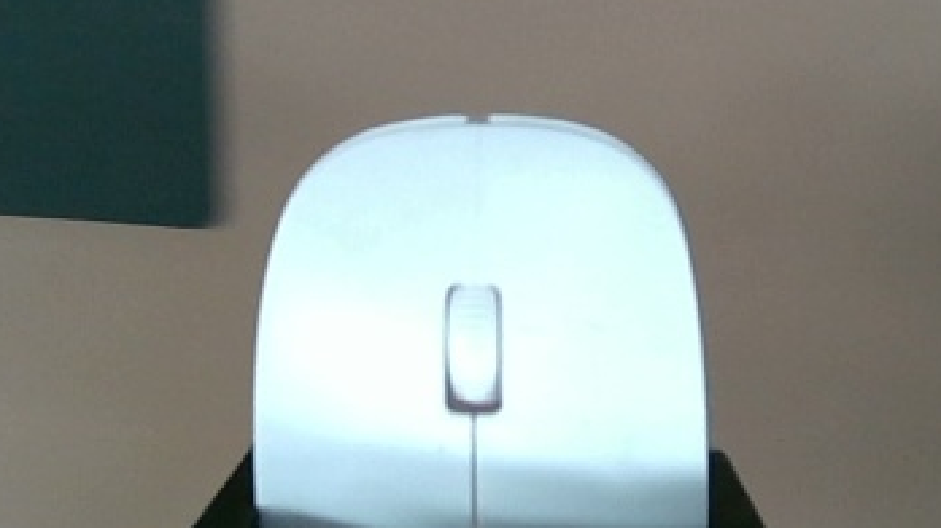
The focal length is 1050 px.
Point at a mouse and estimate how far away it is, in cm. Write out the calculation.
Location: (483, 405)
Edges: (254, 440), (707, 440)
Size in the image = 707 - 254 = 453 px
True size ≈ 6.0 cm
Distance = focal length · true size / size in the image = 1050 · 6.0 / 453 = 13.9 cm
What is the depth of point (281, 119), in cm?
48.9
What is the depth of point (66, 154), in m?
0.50
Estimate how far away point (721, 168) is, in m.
0.49
